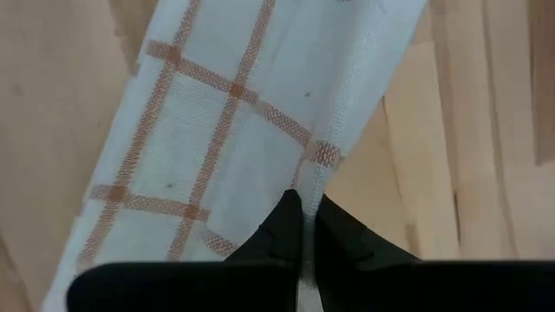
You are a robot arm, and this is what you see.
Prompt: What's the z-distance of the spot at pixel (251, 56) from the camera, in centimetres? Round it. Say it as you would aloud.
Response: fourteen centimetres

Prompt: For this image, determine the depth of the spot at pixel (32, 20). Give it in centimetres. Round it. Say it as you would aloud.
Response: twelve centimetres

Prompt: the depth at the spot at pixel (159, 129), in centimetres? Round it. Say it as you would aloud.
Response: thirteen centimetres

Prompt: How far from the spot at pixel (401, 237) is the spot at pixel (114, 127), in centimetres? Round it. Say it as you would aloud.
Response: nineteen centimetres

